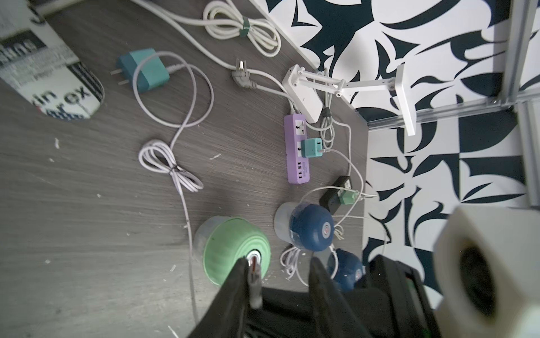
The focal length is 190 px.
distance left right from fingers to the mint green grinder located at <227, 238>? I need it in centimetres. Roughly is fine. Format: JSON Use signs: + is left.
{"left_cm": 6}
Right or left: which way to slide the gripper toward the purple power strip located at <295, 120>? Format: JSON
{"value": "right"}
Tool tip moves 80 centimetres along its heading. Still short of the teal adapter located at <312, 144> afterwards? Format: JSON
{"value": false}
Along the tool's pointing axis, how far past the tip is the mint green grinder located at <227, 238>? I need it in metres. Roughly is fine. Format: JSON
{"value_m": 0.11}
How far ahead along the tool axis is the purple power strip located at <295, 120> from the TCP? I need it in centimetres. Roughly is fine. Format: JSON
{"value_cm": 38}
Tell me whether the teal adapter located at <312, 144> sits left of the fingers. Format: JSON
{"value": false}
